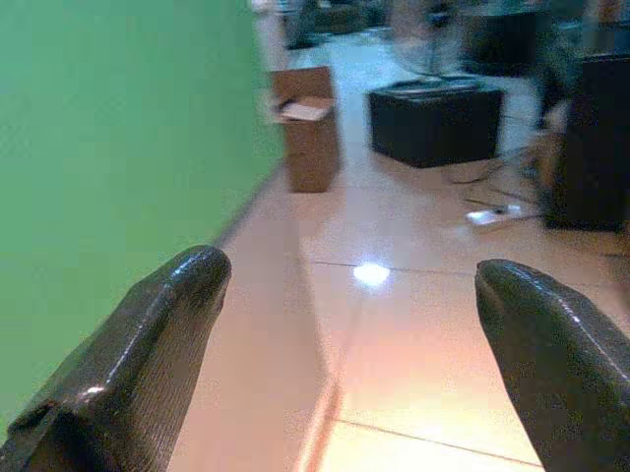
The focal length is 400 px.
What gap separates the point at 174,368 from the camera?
7.3cm

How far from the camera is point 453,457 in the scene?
0.770m

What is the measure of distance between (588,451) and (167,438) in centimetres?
7.1

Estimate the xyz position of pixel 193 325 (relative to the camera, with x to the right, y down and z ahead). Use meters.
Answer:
(-0.025, 0.018, 0.081)

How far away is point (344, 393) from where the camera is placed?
2.935 feet

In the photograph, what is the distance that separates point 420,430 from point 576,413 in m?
0.847

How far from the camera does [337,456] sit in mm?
807

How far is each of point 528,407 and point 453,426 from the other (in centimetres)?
84.1

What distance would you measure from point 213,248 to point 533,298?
0.237ft

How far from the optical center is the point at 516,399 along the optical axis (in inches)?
3.31

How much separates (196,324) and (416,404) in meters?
0.872

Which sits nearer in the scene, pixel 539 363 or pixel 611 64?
pixel 539 363

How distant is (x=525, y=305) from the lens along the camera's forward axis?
8.1cm

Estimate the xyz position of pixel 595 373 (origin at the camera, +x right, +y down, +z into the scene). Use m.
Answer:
(0.043, 0.021, 0.062)

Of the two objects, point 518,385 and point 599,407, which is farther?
point 518,385

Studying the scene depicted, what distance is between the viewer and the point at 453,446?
0.783 m

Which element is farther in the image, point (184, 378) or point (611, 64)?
point (611, 64)

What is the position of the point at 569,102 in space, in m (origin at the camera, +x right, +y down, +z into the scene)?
(0.623, -0.337, 0.980)

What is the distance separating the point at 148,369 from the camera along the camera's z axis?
0.063 m

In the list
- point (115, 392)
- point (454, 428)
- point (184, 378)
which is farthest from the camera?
point (454, 428)

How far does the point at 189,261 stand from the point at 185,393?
0.091 feet

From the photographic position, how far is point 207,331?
92mm

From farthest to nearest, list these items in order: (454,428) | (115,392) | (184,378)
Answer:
(454,428), (184,378), (115,392)
